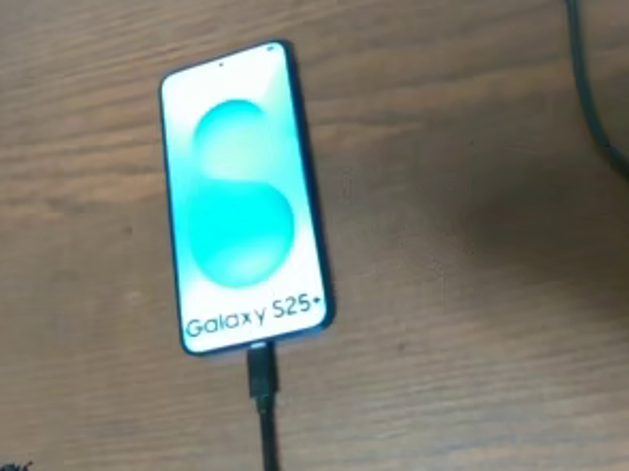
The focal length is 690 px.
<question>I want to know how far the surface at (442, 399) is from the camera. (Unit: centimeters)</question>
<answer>29.4 centimeters.</answer>
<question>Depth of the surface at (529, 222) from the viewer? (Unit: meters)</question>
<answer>0.309 meters.</answer>
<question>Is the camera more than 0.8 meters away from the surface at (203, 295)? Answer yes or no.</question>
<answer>No.</answer>
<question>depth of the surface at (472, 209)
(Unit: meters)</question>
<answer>0.318 meters.</answer>
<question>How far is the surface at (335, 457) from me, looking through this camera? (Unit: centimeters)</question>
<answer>29.9 centimeters.</answer>
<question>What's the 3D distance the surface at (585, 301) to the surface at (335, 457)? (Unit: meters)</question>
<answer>0.127 meters.</answer>
